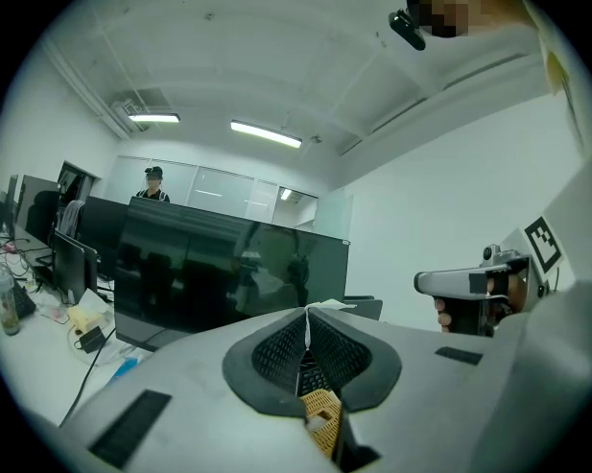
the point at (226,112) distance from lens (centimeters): 218
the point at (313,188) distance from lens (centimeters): 300
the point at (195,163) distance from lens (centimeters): 232
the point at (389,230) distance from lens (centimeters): 149
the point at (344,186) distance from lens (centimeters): 260
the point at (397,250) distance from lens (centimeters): 132
